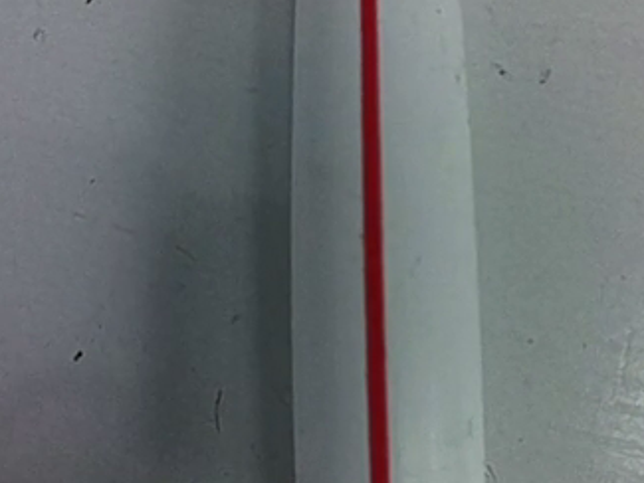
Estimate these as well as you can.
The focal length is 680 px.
**Please report the distance between the lens and the spot at (143, 246).**
11.5 cm

**What is the distance between the camera and the spot at (367, 478)?**
8.8 cm

**Find the real distance, not the image one, between the spot at (145, 244) and the spot at (524, 303).**
6.4 cm

**i need the depth for the spot at (411, 171)**
9.8 cm

**How far off is the spot at (143, 246) from the spot at (367, 478)?**
5.5 cm

**Where along the depth axis is the spot at (500, 230), counting from the camera?**
10.3 cm

**Report the point-to-point distance between the spot at (500, 230) and the spot at (411, 171).**
1.8 cm

**Estimate depth: the spot at (524, 303).**
10.1 cm

